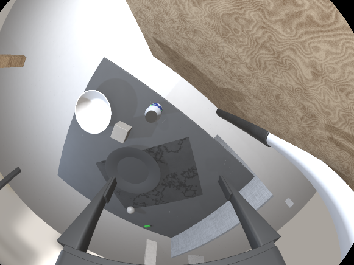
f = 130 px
the bowl at pixel (x=92, y=112) observed depth:
43.1 centimeters
the plate at pixel (x=132, y=170) depth:
51.9 centimeters
camera depth of the bottle at pixel (x=152, y=114):
32.2 centimeters
the plate at pixel (x=132, y=170) distance from the ball at pixel (x=130, y=209):
24.5 centimeters
depth gap pixel (x=147, y=63) vs the ball at pixel (x=130, y=209):
40.6 centimeters
the block at pixel (x=120, y=132) range from camera:
41.5 centimeters
lens-to-pixel (x=176, y=243) distance:
65.6 centimeters
